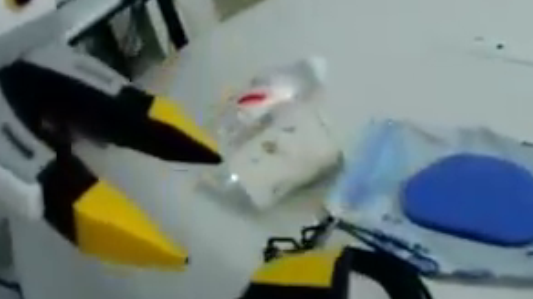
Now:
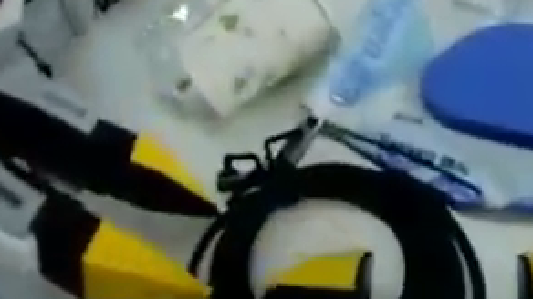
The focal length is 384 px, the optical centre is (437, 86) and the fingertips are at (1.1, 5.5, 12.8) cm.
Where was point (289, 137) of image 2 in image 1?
[316, 229]
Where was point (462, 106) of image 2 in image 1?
[427, 211]
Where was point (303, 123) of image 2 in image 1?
[325, 220]
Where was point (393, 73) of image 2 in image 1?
[382, 188]
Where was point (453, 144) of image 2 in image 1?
[420, 236]
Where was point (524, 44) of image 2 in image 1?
[470, 169]
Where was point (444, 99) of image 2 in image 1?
[415, 206]
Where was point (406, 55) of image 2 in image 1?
[390, 176]
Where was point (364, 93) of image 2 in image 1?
[363, 201]
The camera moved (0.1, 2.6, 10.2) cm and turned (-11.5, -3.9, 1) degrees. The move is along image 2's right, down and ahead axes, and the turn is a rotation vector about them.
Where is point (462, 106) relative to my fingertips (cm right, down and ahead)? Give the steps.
Match in image 1: (427, 211)
Lens distortion: too large to triangulate
Estimated depth ≈ 17.2 cm
Right of the camera = (x - centre x) · depth / focal length = (462 - 437) · 17.2 / 384 = 1.1 cm
Down from the camera = (y - centre y) · depth / focal length = (106 - 86) · 17.2 / 384 = 0.9 cm
From the fingertips = (right, down, depth) - fingertips = (1.1, 0.9, 17.2) - (1.1, 5.5, 12.8) = (0.0, -4.6, 4.4) cm
Would the fingertips close on that exact spot? no
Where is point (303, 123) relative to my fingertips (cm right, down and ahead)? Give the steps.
Match in image 1: (325, 220)
Lens distortion: too large to triangulate
Estimated depth ≈ 16.7 cm
Right of the camera ≈ -6.1 cm
Down from the camera ≈ 1.7 cm
From the fingertips = (right, down, depth) - fingertips = (-6.1, 1.7, 16.7) - (1.1, 5.5, 12.8) = (-7.2, -3.8, 3.9) cm
Would the fingertips close on that exact spot? no
